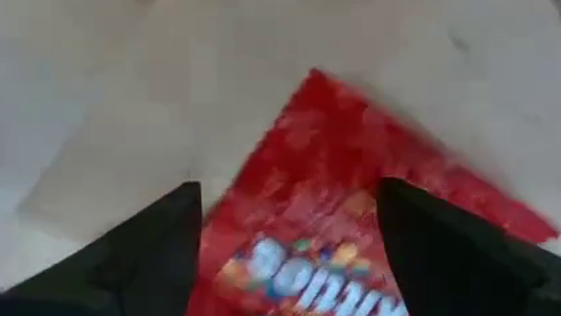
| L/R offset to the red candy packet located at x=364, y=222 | Right by 2 cm. |
